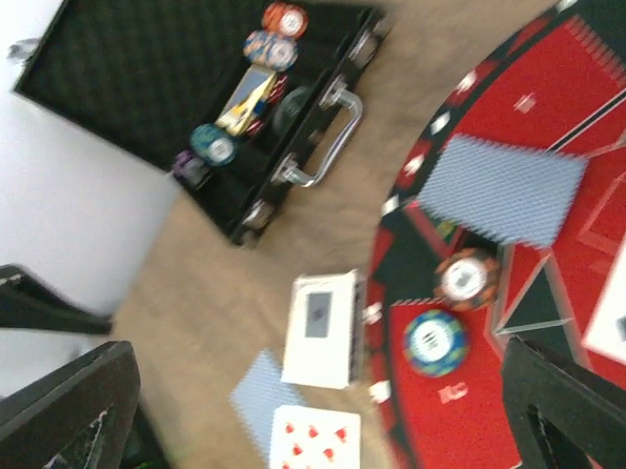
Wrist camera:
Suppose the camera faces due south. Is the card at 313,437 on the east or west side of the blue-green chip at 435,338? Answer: east
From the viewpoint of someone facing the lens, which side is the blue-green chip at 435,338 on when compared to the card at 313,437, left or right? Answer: left
